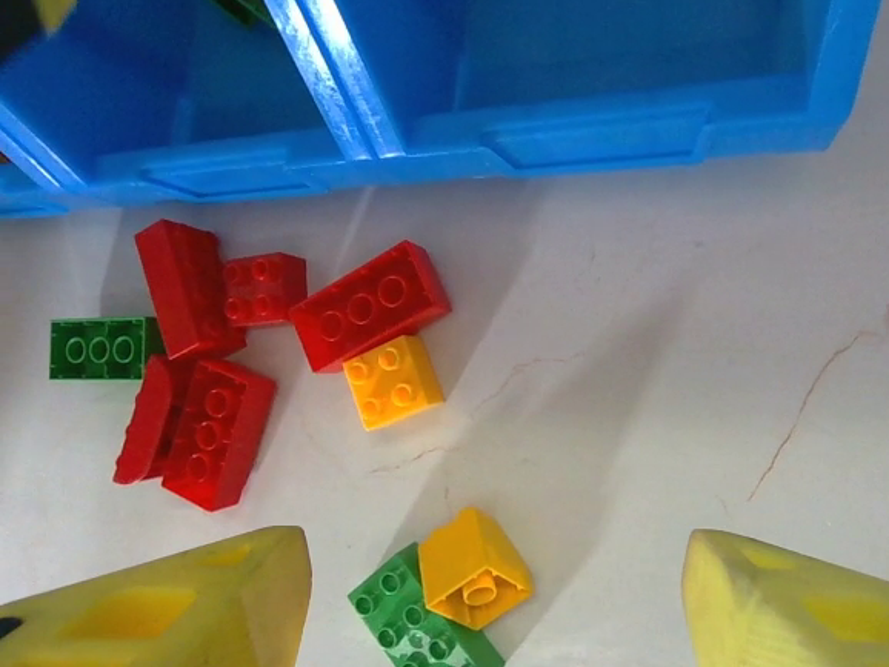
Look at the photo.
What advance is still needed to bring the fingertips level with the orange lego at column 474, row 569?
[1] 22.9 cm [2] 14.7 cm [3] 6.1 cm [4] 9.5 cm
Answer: [4] 9.5 cm
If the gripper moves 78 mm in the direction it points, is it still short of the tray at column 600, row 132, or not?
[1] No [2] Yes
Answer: [2] Yes
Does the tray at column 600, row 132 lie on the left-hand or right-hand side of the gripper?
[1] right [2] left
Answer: [1] right
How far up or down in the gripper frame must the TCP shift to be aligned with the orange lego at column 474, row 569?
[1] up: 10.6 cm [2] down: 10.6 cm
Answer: [2] down: 10.6 cm
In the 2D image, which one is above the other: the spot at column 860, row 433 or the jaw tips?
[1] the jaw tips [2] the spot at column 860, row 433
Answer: [2] the spot at column 860, row 433
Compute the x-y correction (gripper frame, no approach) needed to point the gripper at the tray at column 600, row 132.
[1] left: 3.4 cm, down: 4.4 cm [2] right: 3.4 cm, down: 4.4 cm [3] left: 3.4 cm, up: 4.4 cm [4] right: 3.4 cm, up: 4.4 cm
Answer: [4] right: 3.4 cm, up: 4.4 cm
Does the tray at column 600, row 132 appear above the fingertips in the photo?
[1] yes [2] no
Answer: [1] yes
